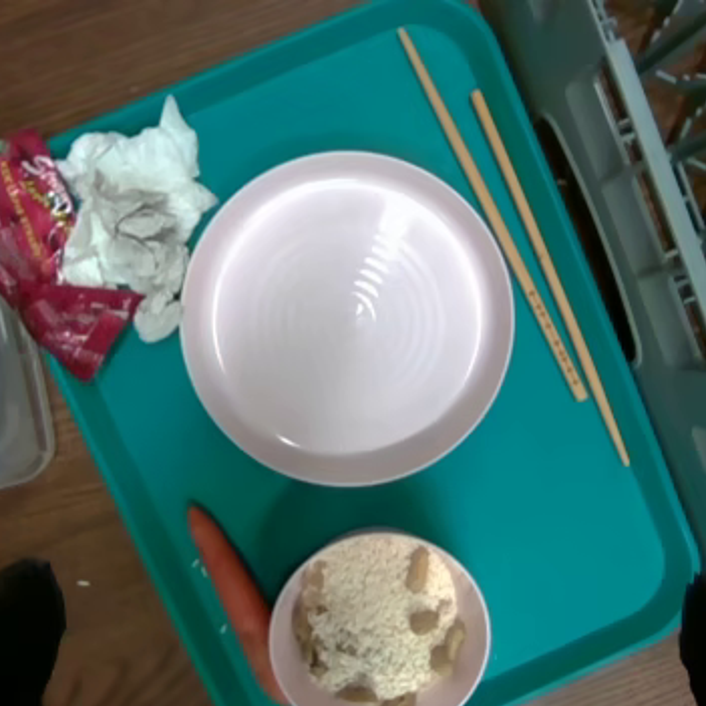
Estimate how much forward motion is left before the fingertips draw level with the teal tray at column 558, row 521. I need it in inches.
9.7
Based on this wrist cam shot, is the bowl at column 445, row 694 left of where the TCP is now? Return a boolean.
false
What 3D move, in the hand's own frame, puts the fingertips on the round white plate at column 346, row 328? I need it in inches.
0.6 to the left, 3.1 down and 11.1 forward
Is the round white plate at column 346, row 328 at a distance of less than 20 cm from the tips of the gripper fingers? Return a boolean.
false
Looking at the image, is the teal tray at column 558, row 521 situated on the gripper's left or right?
right
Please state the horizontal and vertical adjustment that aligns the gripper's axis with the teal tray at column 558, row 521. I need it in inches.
4.5 to the right and 7.5 down
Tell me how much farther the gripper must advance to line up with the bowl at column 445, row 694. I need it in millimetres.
178
